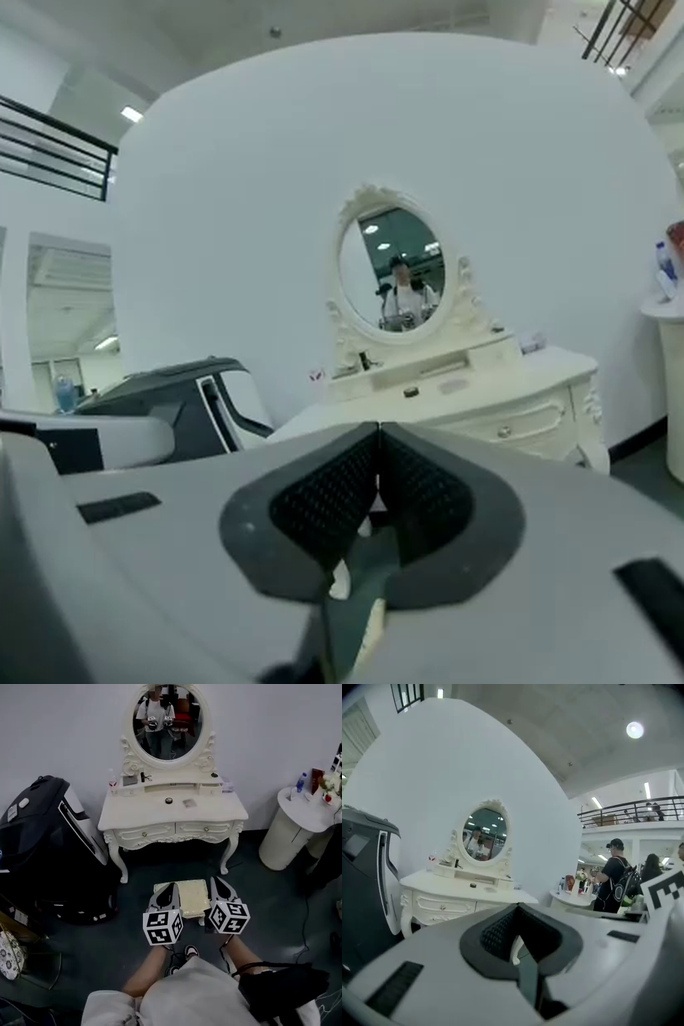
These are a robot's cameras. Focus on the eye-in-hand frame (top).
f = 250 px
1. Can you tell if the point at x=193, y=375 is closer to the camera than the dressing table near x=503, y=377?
no
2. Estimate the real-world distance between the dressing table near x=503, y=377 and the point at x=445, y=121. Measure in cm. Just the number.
115.5
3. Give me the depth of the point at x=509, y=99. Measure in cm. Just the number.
70.3
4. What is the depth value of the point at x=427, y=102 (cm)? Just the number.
83.0
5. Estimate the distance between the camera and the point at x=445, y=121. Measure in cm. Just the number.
82.2
